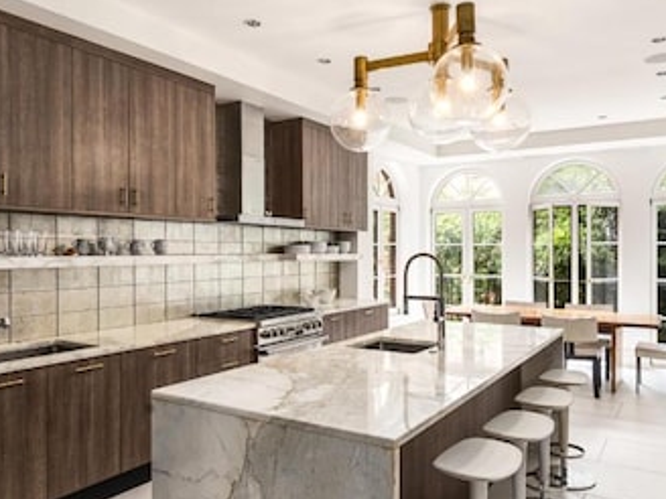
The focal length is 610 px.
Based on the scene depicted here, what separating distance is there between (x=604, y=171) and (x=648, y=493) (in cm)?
520

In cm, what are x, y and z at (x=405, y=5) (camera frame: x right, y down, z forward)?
(43, -143, 379)

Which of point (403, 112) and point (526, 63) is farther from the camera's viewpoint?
point (403, 112)

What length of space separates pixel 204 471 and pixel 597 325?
4.97 meters

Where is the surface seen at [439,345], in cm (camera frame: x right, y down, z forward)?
(55, 51, 312)

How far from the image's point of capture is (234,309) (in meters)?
5.22

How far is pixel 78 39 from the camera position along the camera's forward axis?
3.70 metres

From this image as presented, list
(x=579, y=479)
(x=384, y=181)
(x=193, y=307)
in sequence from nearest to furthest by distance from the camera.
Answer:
(x=579, y=479) → (x=193, y=307) → (x=384, y=181)

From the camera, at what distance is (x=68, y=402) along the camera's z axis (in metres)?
3.08

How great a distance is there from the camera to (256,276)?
5.60 meters

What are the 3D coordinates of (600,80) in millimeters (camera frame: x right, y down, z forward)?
(2270, -1410, 5363)

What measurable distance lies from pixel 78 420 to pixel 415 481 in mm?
1825

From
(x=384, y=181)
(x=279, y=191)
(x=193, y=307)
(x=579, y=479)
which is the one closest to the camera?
(x=579, y=479)

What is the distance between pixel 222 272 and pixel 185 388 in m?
2.97

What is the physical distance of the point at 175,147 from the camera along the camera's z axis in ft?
14.2

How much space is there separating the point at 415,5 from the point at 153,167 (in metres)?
1.95

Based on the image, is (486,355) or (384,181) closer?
(486,355)

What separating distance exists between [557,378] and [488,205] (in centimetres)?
526

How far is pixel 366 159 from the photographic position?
6.91m

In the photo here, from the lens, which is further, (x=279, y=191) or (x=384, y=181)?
(x=384, y=181)

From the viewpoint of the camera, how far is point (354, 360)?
9.31ft

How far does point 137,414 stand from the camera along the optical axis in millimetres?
3470

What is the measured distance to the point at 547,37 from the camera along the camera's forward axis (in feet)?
14.3
